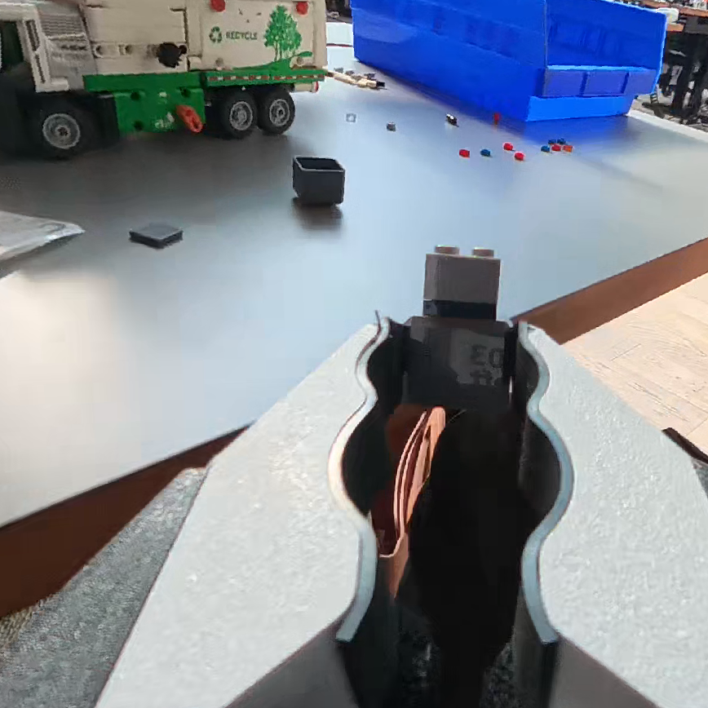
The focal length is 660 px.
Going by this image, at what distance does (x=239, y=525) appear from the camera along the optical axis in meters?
0.09

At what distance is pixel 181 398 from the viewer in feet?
0.72

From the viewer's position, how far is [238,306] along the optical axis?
276 millimetres

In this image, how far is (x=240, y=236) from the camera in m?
0.33

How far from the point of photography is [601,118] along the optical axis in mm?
690

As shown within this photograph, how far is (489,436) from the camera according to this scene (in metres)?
0.18

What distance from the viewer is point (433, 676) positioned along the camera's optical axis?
0.11 meters

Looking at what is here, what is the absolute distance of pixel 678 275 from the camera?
1.311ft

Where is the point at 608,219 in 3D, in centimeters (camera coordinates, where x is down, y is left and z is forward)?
(-8.7, -16.8, 41.2)

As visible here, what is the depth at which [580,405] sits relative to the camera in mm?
104
